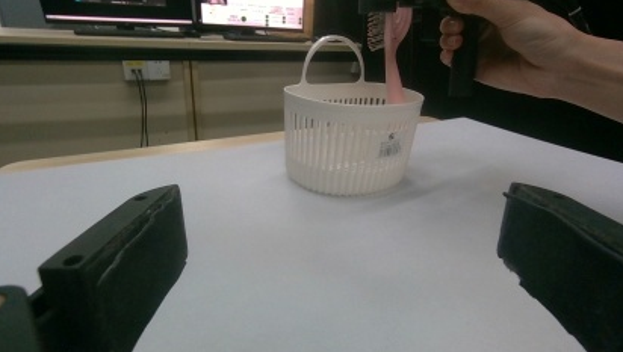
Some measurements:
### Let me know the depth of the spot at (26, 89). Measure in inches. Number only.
44.5

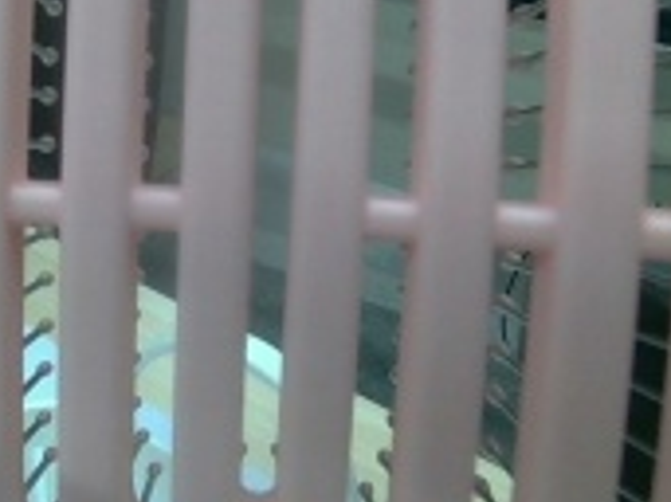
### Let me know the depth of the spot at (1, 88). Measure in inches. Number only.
2.5

